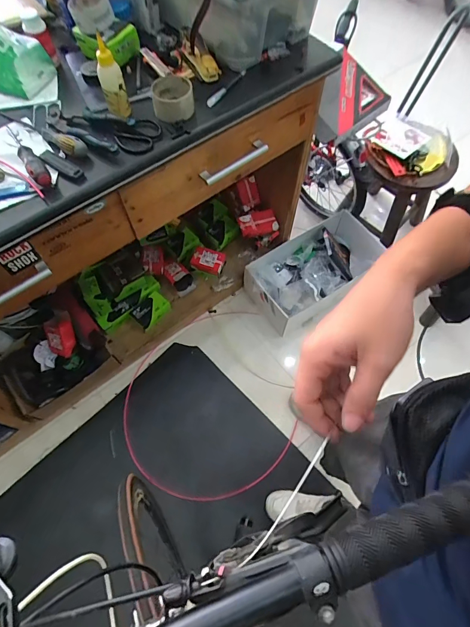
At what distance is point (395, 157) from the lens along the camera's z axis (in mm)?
1369

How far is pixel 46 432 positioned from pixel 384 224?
1.69m

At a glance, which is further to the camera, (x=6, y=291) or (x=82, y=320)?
(x=82, y=320)

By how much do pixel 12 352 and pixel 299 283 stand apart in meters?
1.03

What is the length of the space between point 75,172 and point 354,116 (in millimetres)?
915

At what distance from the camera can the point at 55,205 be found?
0.67 metres

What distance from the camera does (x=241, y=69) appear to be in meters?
0.78

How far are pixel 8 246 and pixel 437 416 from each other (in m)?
0.73

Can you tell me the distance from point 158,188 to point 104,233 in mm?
152

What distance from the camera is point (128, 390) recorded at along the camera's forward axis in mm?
1385

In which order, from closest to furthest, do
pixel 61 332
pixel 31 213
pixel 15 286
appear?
pixel 31 213, pixel 15 286, pixel 61 332

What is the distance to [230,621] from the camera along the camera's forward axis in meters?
0.21

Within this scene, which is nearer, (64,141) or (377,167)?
(64,141)

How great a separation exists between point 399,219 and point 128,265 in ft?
4.17

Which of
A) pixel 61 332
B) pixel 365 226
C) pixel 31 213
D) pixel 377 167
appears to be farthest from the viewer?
pixel 365 226

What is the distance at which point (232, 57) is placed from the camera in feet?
2.48

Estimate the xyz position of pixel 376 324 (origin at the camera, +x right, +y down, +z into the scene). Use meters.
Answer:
(0.104, 0.008, 0.275)

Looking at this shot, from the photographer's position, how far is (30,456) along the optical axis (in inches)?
52.60

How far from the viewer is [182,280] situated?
4.593 feet

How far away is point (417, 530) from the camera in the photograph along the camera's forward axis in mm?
231

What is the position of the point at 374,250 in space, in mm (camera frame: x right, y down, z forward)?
(561, -251, 1492)

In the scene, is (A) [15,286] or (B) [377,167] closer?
(A) [15,286]

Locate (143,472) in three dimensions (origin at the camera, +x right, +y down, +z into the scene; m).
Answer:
(-0.305, 0.533, 1.244)
